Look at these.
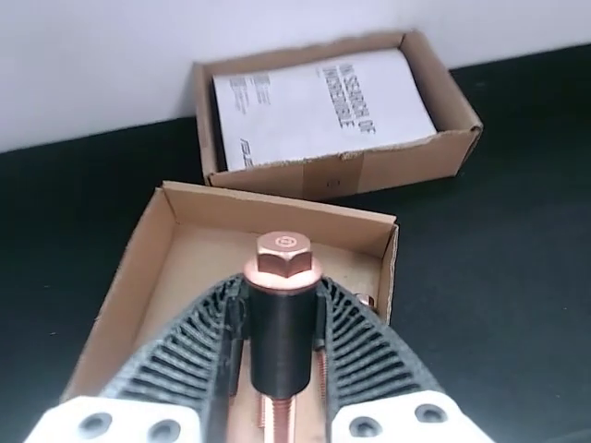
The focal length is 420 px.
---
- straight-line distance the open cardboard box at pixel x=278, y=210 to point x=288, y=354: 15.7 centimetres
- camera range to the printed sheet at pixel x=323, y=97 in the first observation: 31.9 centimetres
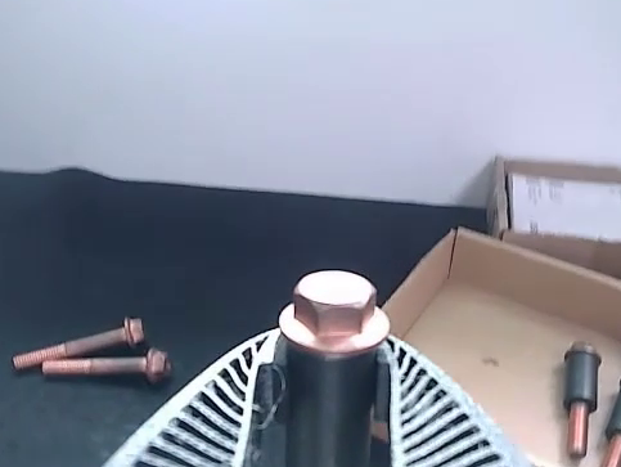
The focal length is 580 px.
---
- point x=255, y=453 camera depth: 9.8 centimetres
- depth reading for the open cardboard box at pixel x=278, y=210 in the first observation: 27.4 centimetres
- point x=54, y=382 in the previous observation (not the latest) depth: 26.0 centimetres
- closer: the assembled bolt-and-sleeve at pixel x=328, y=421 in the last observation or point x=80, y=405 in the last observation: the assembled bolt-and-sleeve at pixel x=328, y=421 in the last observation
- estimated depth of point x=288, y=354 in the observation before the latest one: 12.3 centimetres
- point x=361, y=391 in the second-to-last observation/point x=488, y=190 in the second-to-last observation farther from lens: point x=488, y=190 in the second-to-last observation
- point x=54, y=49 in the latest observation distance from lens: 47.2 centimetres
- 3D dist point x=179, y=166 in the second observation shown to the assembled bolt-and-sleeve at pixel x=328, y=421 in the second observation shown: 43.0 centimetres
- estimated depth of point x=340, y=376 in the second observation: 11.5 centimetres
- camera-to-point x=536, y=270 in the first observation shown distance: 28.3 centimetres
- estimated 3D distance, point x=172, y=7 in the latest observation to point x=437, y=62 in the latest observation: 19.9 centimetres
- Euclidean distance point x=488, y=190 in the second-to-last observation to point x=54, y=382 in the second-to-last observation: 32.4 centimetres
